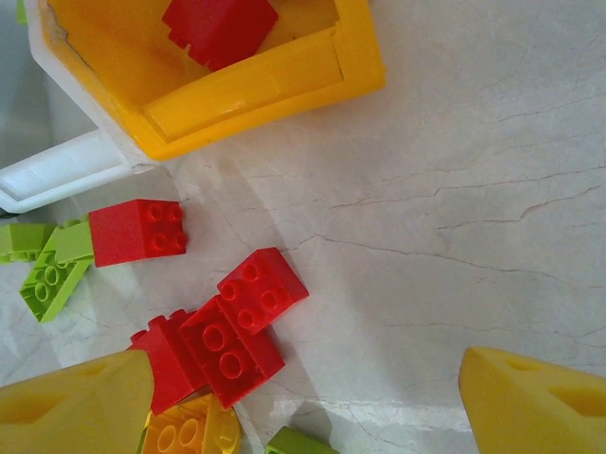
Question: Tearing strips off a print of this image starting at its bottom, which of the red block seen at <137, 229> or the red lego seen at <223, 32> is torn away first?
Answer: The red block

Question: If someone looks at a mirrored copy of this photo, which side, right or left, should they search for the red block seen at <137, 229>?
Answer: Right

